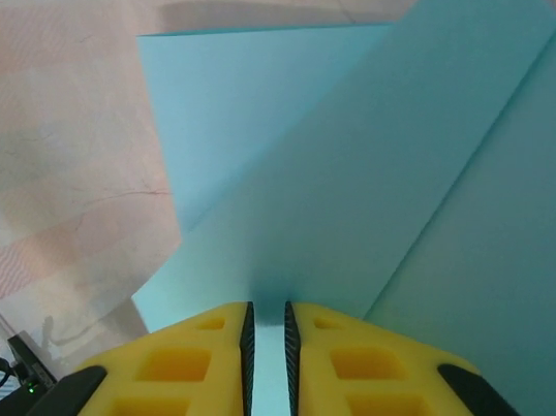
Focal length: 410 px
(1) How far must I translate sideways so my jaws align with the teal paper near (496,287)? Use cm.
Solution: 3.8 cm to the right
